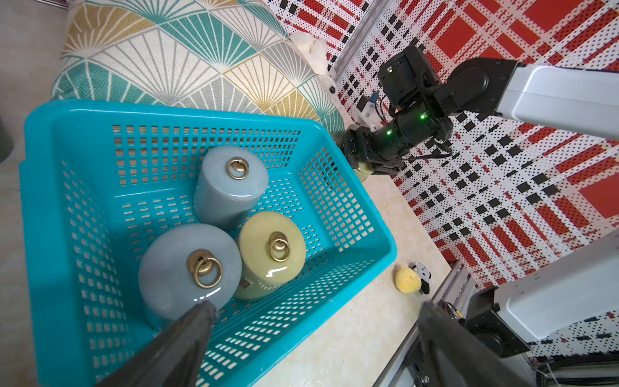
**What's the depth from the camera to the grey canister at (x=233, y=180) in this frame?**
approximately 9.9 in

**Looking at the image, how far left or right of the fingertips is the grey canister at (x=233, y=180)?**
3.6 in left

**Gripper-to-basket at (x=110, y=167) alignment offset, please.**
8.6 in left and 0.1 in up

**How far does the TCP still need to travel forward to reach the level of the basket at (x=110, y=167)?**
approximately 6.3 in

